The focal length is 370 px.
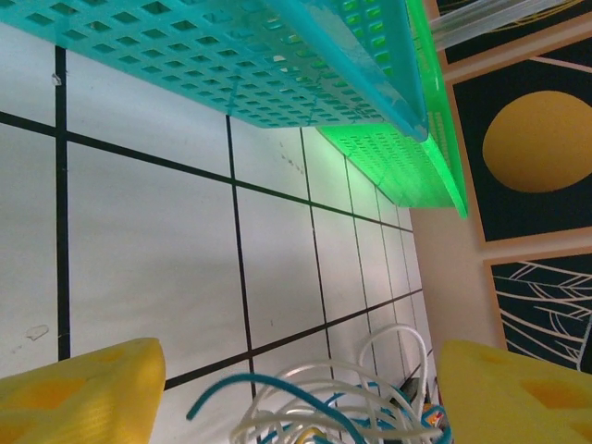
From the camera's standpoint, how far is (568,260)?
592mm

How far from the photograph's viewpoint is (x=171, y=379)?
0.512 ft

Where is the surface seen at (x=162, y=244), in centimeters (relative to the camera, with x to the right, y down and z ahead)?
(-6.0, 0.9, 16.5)

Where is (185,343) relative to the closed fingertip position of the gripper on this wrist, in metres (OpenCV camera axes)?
(-0.051, 0.020, 0.073)

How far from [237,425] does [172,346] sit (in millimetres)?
60

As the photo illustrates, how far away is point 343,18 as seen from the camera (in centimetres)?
24.5

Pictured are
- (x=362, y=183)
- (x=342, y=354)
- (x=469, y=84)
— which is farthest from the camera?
(x=469, y=84)

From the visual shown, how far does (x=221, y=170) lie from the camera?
21.2cm

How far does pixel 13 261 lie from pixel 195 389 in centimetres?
9.4

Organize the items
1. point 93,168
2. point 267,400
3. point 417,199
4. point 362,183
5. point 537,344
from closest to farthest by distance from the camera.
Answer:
point 93,168, point 267,400, point 362,183, point 417,199, point 537,344

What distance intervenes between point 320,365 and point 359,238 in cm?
16.5

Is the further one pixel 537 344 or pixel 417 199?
pixel 537 344

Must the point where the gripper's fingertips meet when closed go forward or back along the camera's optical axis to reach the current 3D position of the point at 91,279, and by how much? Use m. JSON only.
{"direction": "forward", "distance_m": 0.040}

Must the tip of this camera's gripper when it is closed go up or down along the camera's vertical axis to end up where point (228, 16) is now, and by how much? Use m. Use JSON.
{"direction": "up", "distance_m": 0.094}

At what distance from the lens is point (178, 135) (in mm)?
186

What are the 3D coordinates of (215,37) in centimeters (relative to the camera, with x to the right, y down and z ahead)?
(-2.6, -6.1, 11.9)

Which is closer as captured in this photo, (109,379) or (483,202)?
(109,379)

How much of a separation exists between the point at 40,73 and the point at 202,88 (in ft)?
0.210

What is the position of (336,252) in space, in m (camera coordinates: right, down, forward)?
(0.038, 0.026, 0.336)

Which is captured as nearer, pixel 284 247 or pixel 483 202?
pixel 284 247

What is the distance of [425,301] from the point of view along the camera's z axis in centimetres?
68.4

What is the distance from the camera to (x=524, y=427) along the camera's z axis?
0.202 ft

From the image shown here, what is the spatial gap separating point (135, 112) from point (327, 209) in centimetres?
20.3

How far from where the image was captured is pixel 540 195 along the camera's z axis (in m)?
0.619

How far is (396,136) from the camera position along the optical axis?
312 mm

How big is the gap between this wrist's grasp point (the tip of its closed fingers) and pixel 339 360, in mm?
212

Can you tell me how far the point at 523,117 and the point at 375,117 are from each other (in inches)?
22.97
